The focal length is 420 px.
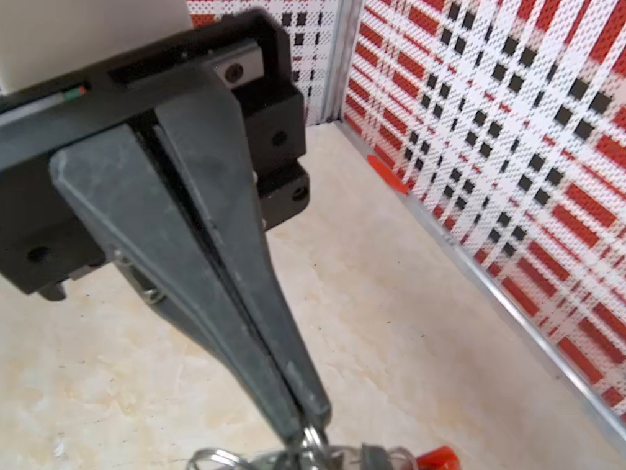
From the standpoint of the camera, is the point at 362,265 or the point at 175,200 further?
the point at 362,265

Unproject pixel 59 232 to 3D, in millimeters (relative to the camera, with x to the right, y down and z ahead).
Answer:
(-71, 0, 120)

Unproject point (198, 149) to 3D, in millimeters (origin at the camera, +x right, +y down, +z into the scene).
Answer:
(-28, -19, 105)

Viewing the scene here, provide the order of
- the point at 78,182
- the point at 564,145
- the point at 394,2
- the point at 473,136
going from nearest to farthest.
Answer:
the point at 78,182
the point at 564,145
the point at 473,136
the point at 394,2

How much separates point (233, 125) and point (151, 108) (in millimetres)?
20

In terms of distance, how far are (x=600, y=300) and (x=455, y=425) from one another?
10.19 inches

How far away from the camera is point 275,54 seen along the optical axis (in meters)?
0.133

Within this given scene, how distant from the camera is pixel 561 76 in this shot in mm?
510

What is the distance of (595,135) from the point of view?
49.3 cm

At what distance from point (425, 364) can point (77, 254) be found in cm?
46.5

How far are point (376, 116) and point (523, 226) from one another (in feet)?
1.166

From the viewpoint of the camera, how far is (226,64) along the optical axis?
0.125m

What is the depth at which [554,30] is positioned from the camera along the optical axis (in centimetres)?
50.3

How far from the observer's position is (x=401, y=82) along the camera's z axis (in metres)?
0.754

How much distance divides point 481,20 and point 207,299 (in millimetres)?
630

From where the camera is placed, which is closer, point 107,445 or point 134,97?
point 134,97

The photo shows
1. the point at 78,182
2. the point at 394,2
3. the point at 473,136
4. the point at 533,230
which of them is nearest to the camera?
the point at 78,182

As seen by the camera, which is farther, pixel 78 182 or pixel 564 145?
pixel 564 145

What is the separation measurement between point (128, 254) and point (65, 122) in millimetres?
34

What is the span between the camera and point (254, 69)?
5.21 inches

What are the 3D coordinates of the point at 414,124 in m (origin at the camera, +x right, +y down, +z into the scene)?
(0.185, -0.185, 0.751)

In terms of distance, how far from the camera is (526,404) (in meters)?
0.500

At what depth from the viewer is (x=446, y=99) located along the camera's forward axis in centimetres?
67.4
